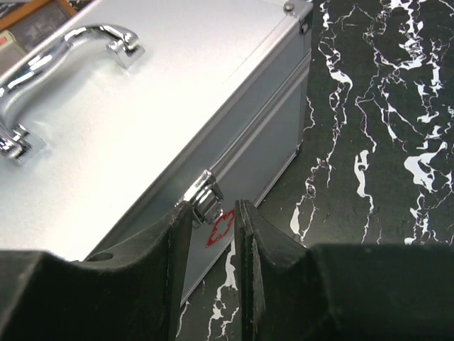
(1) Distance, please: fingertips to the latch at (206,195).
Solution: The latch at (206,195) is 0.5 inches away.
